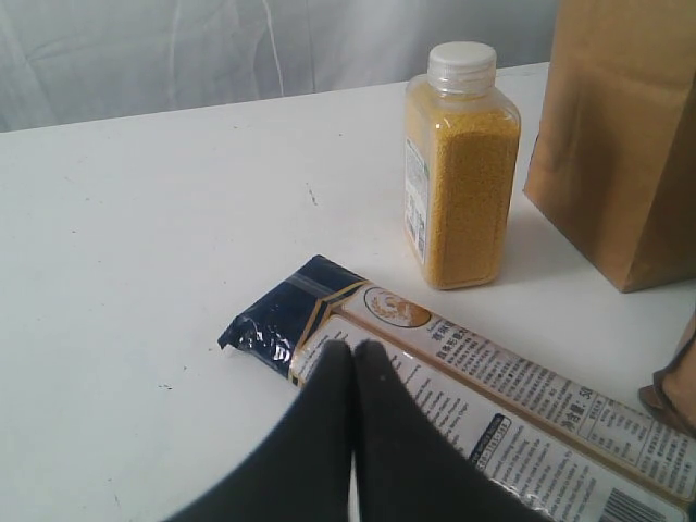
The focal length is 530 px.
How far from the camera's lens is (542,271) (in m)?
0.390

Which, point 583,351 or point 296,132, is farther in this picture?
point 296,132

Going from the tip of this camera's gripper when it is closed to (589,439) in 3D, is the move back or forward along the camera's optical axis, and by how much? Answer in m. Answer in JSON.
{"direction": "forward", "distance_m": 0.128}

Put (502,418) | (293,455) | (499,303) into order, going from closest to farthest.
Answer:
1. (293,455)
2. (502,418)
3. (499,303)

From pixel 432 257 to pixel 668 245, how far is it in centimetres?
14.6

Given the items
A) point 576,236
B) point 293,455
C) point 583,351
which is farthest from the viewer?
point 576,236

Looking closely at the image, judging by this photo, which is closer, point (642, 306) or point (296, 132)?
point (642, 306)

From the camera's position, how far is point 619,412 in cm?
26.0

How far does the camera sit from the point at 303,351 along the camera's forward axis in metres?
0.308

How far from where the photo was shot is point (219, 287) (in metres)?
0.394

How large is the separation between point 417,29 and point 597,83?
438 mm

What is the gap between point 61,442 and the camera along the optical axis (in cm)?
30.0

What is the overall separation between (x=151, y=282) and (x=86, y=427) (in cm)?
12.3

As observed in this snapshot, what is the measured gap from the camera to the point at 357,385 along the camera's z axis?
0.094 meters

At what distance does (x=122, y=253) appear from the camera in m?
0.436

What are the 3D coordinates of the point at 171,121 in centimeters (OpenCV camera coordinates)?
(-21.4, -14.1, 65.8)

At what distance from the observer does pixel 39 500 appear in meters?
0.274

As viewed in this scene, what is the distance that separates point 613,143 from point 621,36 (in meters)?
0.063

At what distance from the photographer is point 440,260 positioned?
1.170 ft

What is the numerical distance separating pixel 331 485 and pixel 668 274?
363 millimetres

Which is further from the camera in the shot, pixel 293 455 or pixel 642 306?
pixel 642 306

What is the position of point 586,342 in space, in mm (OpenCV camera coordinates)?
(148, 65, 333)

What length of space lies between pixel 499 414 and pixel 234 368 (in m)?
0.161

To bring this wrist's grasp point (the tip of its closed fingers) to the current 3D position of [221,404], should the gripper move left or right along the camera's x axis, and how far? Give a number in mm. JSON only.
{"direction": "left", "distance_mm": 74}

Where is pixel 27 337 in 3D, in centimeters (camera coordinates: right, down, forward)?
(-21.5, 6.8, 36.6)

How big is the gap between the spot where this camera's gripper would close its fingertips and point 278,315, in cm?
21.3

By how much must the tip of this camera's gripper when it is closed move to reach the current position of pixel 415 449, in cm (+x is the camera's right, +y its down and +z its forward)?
(0.8, -0.2, -4.4)
